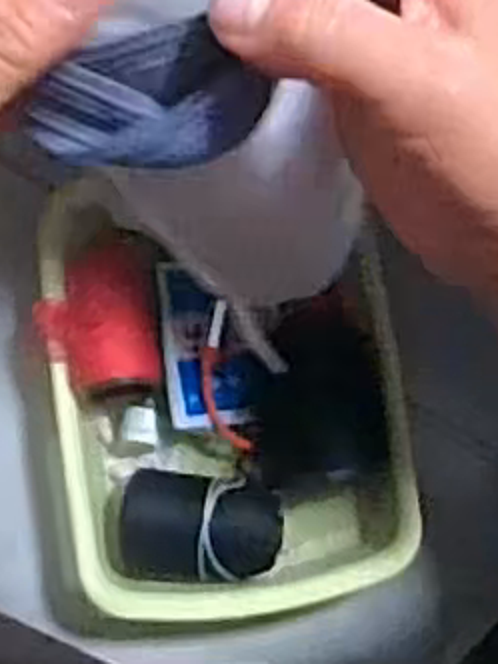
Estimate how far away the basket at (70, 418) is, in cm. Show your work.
Endpoints: (93, 188), (96, 609)
Physical span ≈ 27.2 cm
Apparent span = √((96 − 93)² + (609 − 188)²) = 421 px
Focal length ≈ 1180 px
Depth = focal length × physical span ÷ apparent span = 1180 × 27.2 ÷ 421 = 76.2 cm
